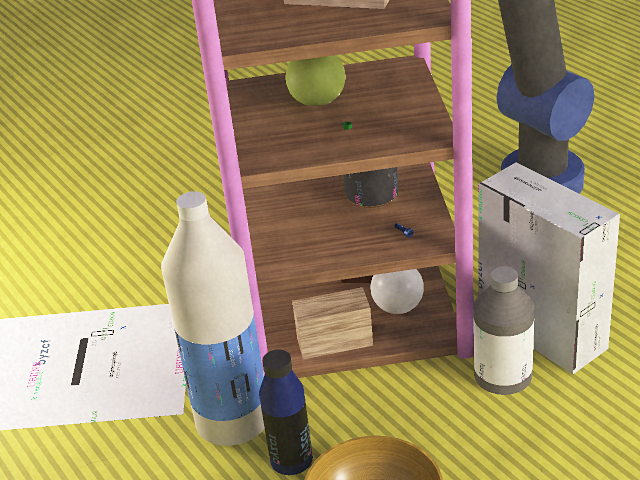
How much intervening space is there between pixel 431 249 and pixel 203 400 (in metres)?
0.310

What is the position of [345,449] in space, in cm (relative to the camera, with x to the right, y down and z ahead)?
(2.7, 22.5, 119.5)

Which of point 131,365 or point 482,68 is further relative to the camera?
point 482,68

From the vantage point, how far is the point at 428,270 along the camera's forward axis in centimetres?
147.4

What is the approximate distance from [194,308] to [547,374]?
1.450 ft

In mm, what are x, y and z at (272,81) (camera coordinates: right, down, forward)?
(-57, -191, 1340)

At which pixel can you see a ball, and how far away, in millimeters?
[397,290], 1365 millimeters

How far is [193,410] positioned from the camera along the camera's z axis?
1.271 m

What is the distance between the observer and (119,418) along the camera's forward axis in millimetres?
1323

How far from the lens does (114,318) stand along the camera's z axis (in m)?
1.475

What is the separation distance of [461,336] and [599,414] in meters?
0.184

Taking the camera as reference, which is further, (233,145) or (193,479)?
(193,479)

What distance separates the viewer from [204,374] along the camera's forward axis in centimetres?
120.9

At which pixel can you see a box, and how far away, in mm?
[552, 259], 1251 mm

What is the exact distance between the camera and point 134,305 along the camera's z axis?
1.493 metres

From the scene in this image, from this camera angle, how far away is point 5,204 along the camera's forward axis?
1722 mm

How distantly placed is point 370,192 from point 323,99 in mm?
142

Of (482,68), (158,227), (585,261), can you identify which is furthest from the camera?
(482,68)

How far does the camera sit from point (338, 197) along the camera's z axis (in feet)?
4.526
